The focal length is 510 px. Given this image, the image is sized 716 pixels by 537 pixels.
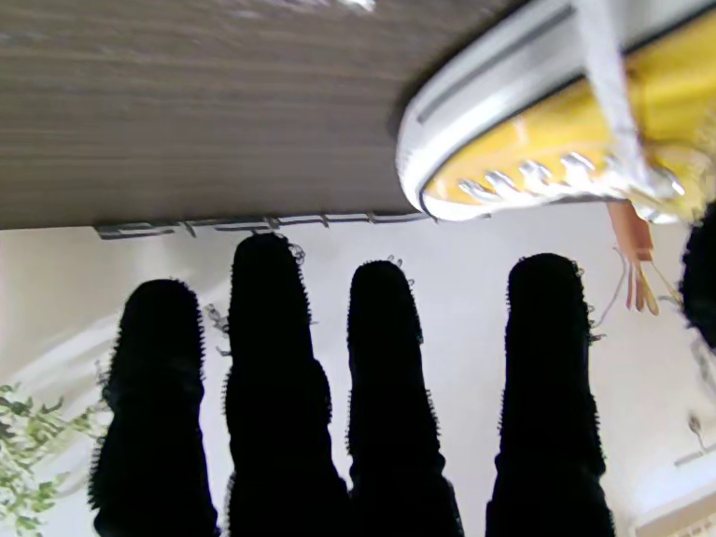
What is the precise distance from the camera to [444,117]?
0.665ft

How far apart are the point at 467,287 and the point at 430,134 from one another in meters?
0.37

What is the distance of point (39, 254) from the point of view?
0.39 m

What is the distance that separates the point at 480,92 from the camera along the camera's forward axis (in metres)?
0.19

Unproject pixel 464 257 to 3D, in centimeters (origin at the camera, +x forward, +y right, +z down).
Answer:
(57.1, 11.9, -1.2)

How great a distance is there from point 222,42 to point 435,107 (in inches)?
3.43

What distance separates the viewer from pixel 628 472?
571 mm

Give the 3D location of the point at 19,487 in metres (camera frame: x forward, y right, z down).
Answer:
(0.336, -0.227, 0.147)

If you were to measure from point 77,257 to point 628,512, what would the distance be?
2.010ft

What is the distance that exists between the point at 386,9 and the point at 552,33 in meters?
0.05

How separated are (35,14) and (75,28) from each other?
0.01 m

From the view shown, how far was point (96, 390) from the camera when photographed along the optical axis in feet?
1.24

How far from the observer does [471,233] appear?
1.899 feet

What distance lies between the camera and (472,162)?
8.15 inches

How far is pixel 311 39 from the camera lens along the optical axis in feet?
0.53

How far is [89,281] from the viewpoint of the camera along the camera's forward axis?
1.315 ft

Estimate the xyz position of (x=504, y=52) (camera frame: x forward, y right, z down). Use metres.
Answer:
(0.173, 0.049, -0.073)
